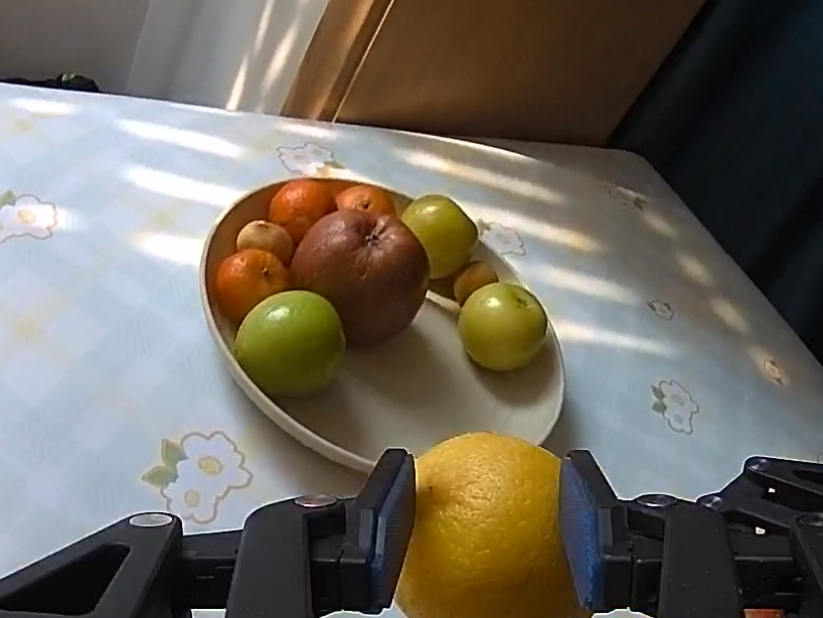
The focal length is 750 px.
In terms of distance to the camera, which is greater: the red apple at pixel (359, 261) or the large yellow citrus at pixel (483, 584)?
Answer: The red apple
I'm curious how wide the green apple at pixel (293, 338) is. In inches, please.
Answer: About 1.9 in
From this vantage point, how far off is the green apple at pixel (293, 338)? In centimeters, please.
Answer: About 30.9 cm
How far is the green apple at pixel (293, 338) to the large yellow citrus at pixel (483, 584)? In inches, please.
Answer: About 7.1 in
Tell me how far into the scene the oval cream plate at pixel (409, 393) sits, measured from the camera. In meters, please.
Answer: About 0.372 m
